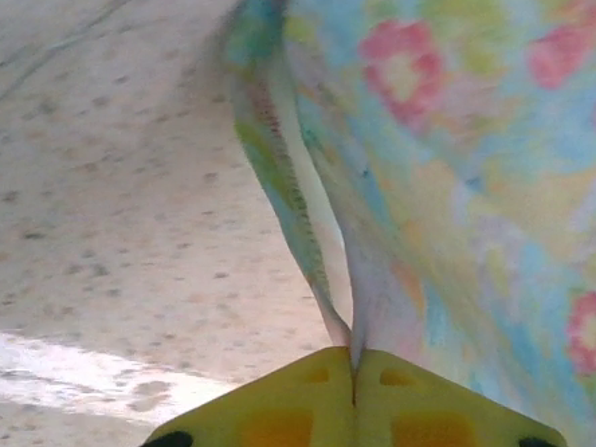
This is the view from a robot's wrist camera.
Who is nearer to the camera, the spot at pixel [79, 23] or the spot at pixel [481, 411]?
=> The spot at pixel [481, 411].
Depth reading at the spot at pixel [220, 224]?
=> 7.3 inches.
I'd like to know the distance between the spot at pixel [481, 411] and the spot at pixel [346, 14].
=> 5.9 inches.
Which of the spot at pixel [346, 14] and the spot at pixel [35, 0] is the camera farther from?
=> The spot at pixel [346, 14].
What's the depth of the spot at pixel [267, 202] in this frame?
=> 7.5 inches.
Using depth, how far is the spot at pixel [267, 202] from the spot at pixel [110, 188]?
=> 2.1 inches.
What's the 3D distance the spot at pixel [79, 23] to the spot at pixel [35, 0]?
=> 0.5 inches.
From this vantage point, how far off is the spot at pixel [110, 188]?
=> 6.6 inches.
